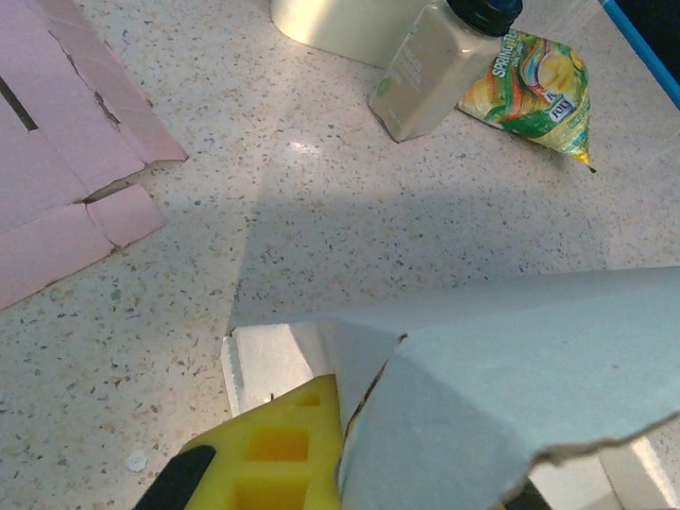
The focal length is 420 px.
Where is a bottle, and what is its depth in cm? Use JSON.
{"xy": [449, 48], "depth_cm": 23.3}
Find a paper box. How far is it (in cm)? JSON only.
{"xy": [81, 128], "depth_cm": 19.8}
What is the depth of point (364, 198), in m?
0.266
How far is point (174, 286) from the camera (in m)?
0.199
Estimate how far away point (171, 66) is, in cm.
25.5
